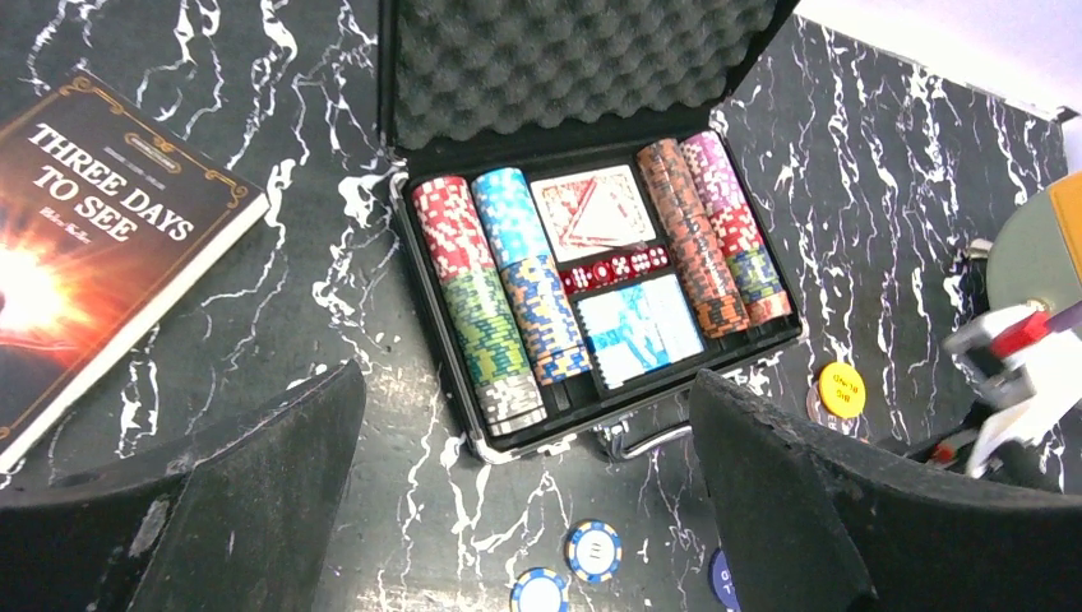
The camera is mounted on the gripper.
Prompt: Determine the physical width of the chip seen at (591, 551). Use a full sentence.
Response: To grasp the chip seen at (591, 551), the gripper must open about 0.041 meters.

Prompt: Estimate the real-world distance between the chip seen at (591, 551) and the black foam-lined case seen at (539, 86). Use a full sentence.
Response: The distance of the chip seen at (591, 551) from the black foam-lined case seen at (539, 86) is about 0.323 meters.

